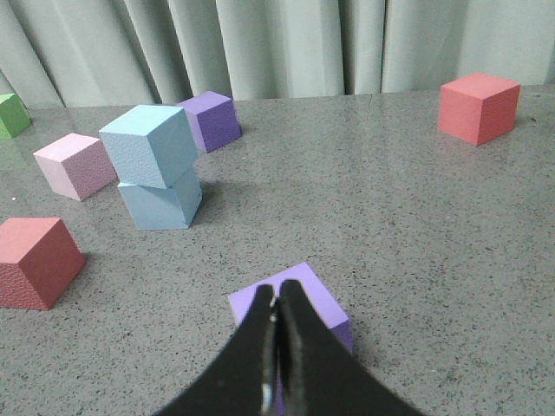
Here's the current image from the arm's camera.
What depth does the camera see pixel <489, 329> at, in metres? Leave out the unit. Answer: 0.309
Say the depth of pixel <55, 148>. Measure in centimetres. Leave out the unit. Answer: 54.3
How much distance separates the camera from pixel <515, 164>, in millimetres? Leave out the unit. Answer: 468
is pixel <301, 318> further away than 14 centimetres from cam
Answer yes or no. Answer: No
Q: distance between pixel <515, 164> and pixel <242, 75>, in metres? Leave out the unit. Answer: 0.444
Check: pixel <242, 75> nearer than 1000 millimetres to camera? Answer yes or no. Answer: Yes
